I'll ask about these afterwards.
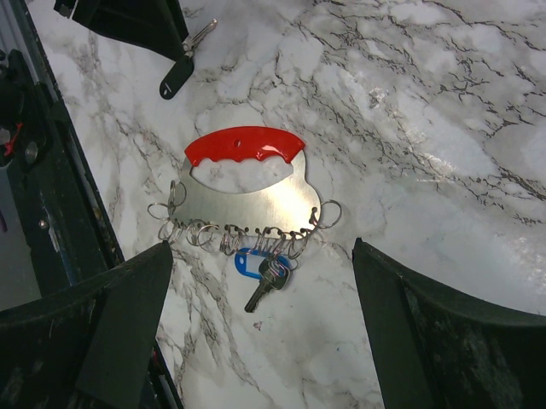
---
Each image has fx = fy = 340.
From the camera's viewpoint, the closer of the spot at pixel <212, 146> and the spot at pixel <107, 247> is the spot at pixel <212, 146>.
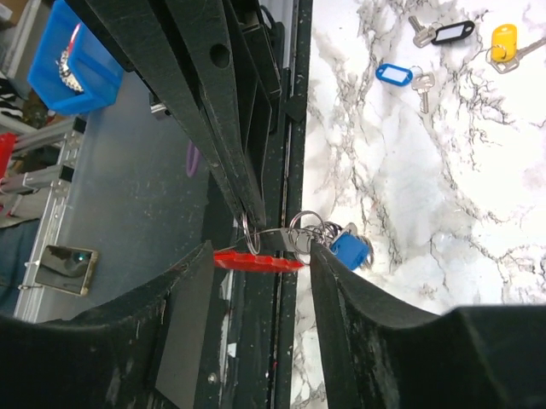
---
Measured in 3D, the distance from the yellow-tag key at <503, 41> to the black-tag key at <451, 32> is 5.5 cm.
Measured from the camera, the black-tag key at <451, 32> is 38.1 cm away.
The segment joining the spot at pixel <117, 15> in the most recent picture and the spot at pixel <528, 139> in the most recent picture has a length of 36.2 cm.
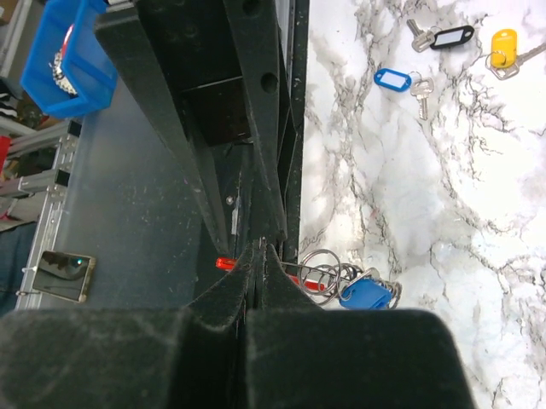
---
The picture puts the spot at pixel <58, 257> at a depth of 62.3 cm.
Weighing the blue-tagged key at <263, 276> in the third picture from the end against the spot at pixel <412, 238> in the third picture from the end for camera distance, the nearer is the spot at pixel <412, 238> in the third picture from the end.
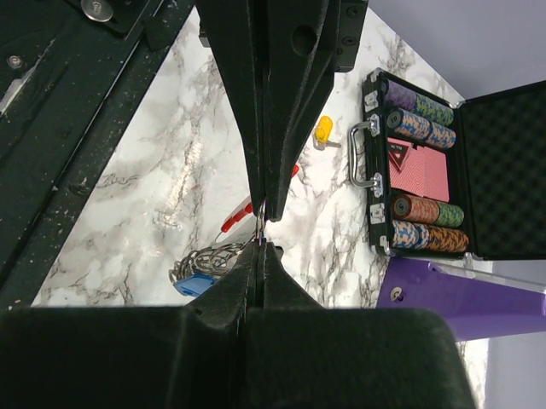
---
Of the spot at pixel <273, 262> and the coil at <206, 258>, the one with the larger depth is the coil at <206, 258>.
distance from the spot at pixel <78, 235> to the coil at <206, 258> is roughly 20.0 cm
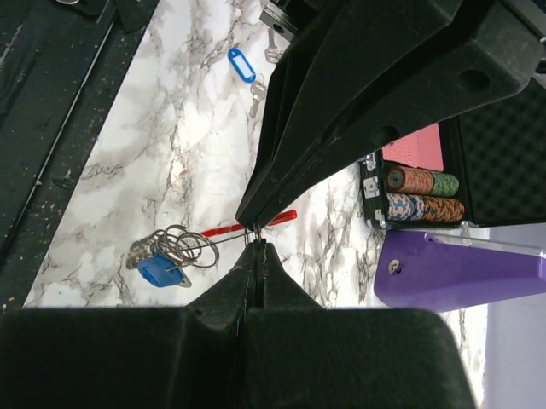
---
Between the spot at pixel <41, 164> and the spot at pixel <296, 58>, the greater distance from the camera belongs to the spot at pixel <41, 164>.
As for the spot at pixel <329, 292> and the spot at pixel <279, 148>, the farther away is the spot at pixel <329, 292>.
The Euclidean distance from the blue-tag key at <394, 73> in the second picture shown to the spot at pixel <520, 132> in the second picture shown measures 15.5 cm.
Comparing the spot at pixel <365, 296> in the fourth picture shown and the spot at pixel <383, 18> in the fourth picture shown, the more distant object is the spot at pixel <383, 18> in the fourth picture shown.
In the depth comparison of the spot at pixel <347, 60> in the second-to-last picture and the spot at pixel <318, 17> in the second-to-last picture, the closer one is the spot at pixel <318, 17> in the second-to-last picture.
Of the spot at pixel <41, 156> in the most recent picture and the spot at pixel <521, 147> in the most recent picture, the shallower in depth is the spot at pixel <41, 156> in the most recent picture.
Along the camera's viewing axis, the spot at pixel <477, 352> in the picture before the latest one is 60.0 cm out.
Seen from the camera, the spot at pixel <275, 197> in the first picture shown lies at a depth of 25.6 cm.
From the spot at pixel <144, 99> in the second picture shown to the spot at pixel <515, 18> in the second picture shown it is 59.7 cm.
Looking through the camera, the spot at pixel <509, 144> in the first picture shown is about 18.7 cm away.
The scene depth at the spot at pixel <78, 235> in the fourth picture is 30.9 cm.
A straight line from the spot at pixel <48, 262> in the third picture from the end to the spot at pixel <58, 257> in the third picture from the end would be 3.2 cm long.
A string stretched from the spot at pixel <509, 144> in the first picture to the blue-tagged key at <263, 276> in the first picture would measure 18.0 cm.
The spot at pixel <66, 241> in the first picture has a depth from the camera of 39.4 cm.
